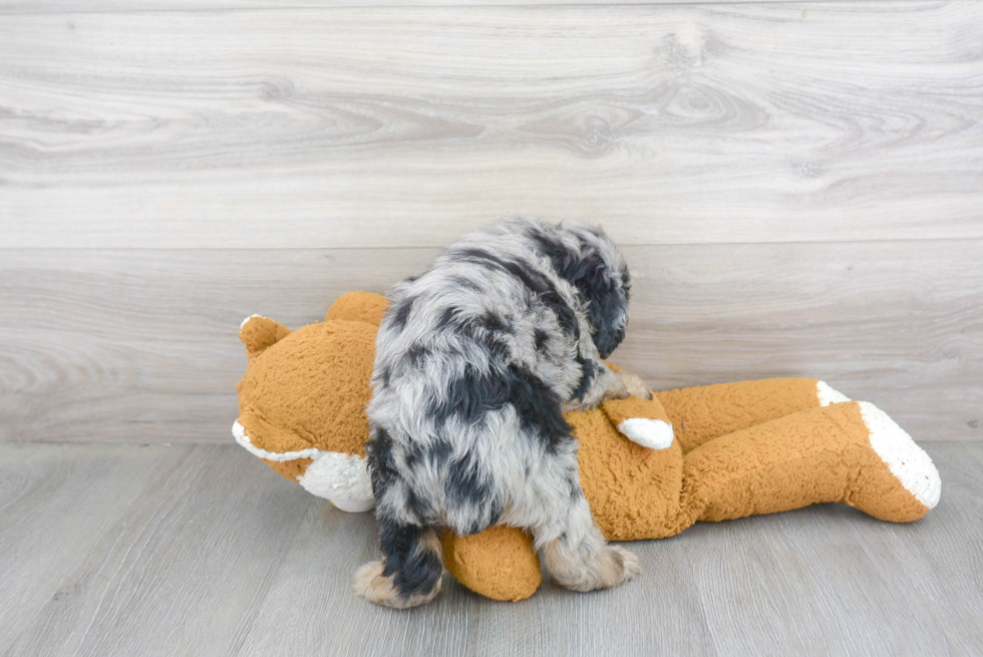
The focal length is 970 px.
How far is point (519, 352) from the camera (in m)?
0.71
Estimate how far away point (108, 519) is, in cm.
90.6
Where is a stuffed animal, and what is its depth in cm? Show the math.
Position in the image: (614, 447)
Endpoints: (243, 412), (940, 487)
Apparent size = √((940 − 243)² + (487 − 412)²) = 701 px
Actual size ≈ 59.4 cm
Distance = focal length × actual size / apparent size = 970 × 59.4 / 701 = 82.2 cm
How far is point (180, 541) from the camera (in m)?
0.87
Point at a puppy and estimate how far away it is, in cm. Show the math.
Position in the image: (495, 402)
Endpoints: (431, 598), (546, 225)
Apparent size = √((546 − 431)² + (598 − 225)²) = 390 px
Actual size ≈ 29.1 cm
Distance = focal length × actual size / apparent size = 970 × 29.1 / 390 = 72.4 cm
